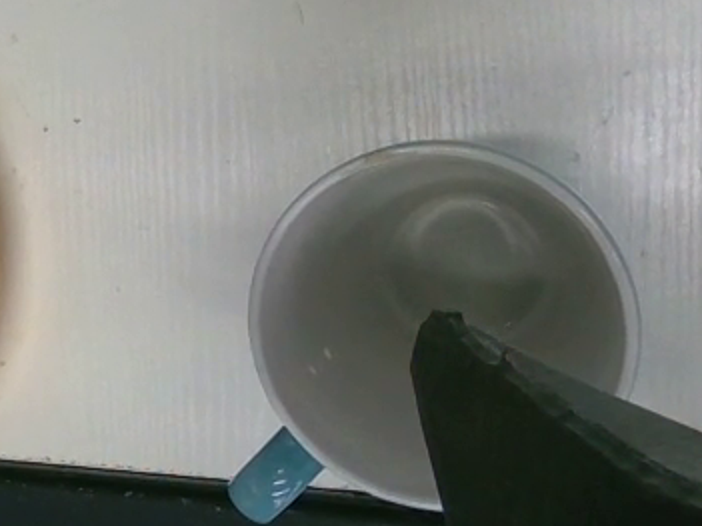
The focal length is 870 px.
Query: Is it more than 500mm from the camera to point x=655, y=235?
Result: No.
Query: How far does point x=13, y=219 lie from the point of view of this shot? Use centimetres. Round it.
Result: 33
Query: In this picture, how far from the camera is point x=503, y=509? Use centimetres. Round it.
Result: 12
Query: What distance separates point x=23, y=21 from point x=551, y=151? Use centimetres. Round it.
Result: 20
